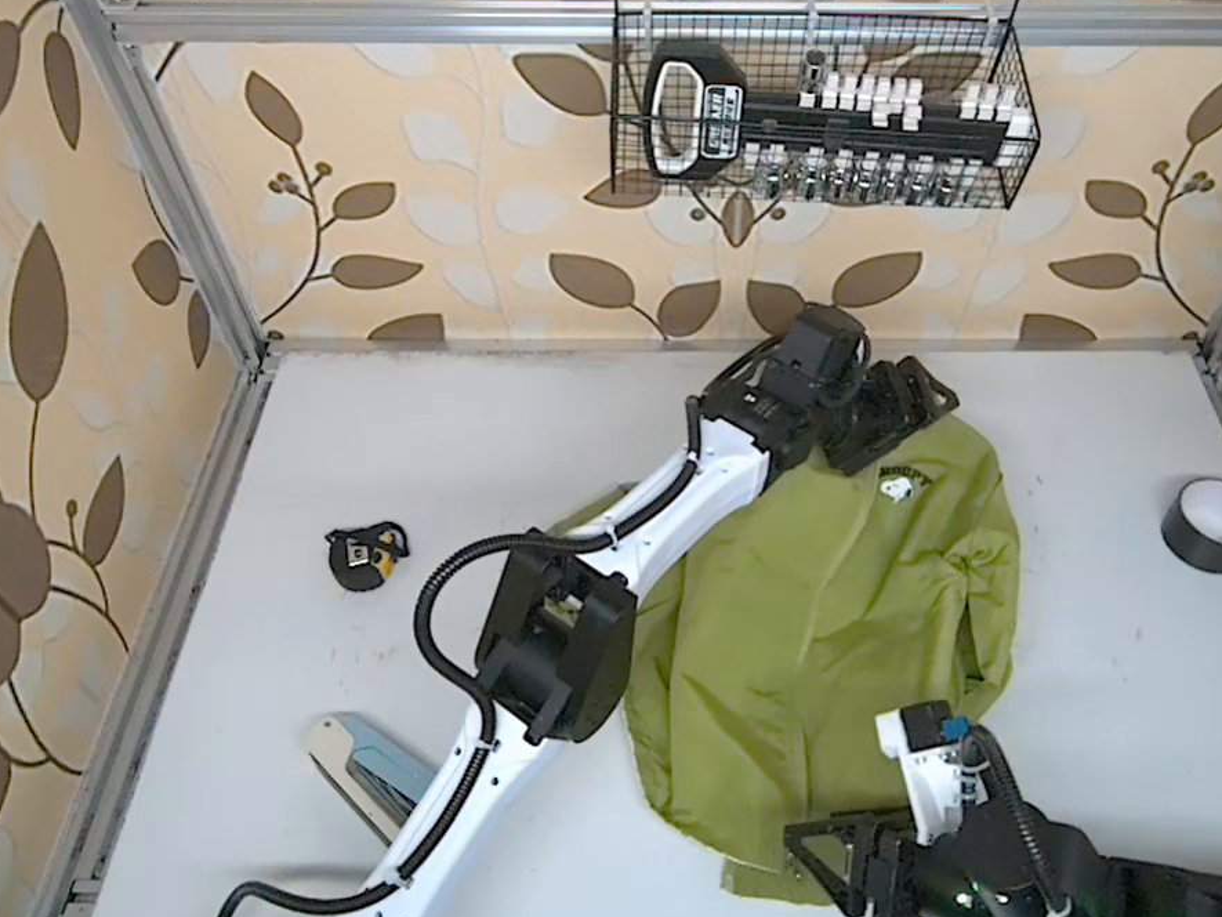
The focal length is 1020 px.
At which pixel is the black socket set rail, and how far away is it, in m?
(825, 136), 0.860 m
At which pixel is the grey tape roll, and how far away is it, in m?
(1210, 525), 1.059 m
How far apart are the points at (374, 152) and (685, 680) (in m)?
0.630
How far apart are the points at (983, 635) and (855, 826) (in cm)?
27.6
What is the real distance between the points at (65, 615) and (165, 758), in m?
0.158
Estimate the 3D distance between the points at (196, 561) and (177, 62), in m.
0.502
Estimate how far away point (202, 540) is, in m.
1.098
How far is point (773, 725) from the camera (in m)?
0.912
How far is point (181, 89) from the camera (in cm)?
100.8
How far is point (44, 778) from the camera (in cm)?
89.1
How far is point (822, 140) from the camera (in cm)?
86.7
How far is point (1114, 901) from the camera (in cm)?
62.2
